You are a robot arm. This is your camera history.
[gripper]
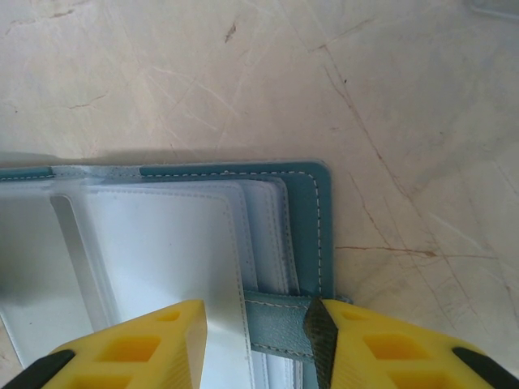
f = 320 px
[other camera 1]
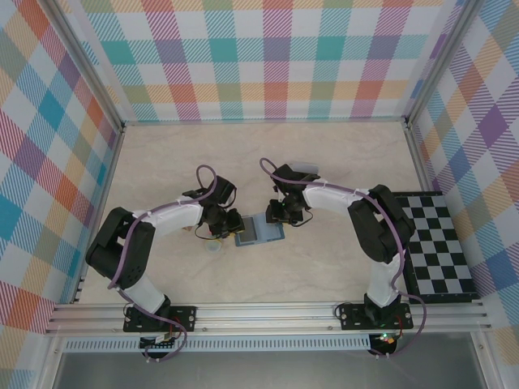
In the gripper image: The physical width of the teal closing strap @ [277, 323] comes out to 1.7 cm.
